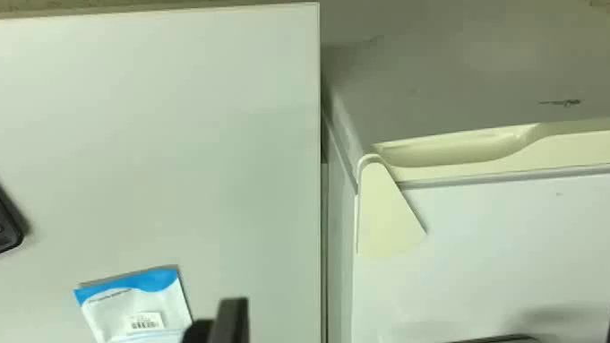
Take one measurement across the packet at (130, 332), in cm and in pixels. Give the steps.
Actual size: about 13.9 cm
Edge pixels: (95, 342), (191, 315)
Size in pixels = sqrt((191 - 95)^2 + (342 - 315)^2) = 100 px
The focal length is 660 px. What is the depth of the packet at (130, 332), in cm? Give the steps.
Distance = focal length * actual size / size in pixels = 660 * 13.9 / 100 = 91.7 cm
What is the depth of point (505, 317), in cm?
80.0
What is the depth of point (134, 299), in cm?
88.3
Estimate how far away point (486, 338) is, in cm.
82.2
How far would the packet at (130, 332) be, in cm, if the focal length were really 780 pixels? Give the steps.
Distance = focal length * actual size / size in pixels = 780 * 13.9 / 100 = 108.4 cm
